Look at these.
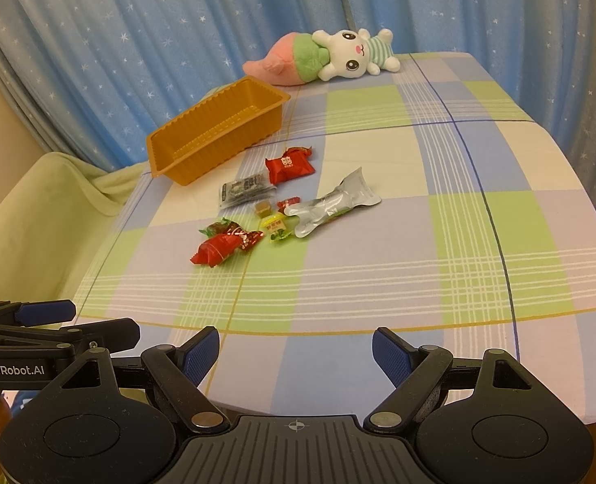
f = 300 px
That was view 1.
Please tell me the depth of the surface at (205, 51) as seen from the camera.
81.8 centimeters from the camera.
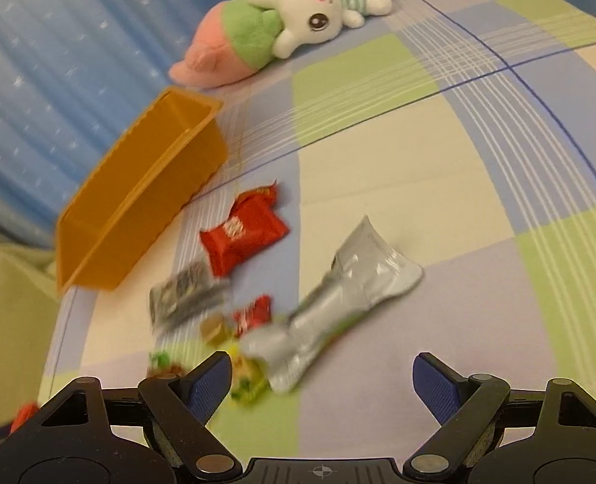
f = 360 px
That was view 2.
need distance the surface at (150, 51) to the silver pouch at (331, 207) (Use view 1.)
Close to 95.7 centimeters.
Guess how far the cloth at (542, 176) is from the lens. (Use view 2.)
Somewhere near 20.0 centimeters.
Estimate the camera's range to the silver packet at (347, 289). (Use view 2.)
Roughly 20.7 centimeters.
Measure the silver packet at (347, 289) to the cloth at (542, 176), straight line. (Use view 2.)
My estimate is 15.0 centimeters.
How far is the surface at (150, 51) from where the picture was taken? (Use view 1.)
Close to 81.9 centimeters.
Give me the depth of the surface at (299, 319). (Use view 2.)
Somewhere near 20.9 centimeters.
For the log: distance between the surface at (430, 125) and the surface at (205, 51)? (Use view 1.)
Just about 77.1 centimeters.
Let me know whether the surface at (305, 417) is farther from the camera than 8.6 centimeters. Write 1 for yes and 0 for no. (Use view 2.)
1
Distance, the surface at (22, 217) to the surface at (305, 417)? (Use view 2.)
Roughly 135.7 centimeters in a straight line.
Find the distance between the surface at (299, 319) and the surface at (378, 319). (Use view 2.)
The distance is about 4.6 centimeters.
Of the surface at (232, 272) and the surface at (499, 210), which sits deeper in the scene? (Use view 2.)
I think the surface at (232, 272).
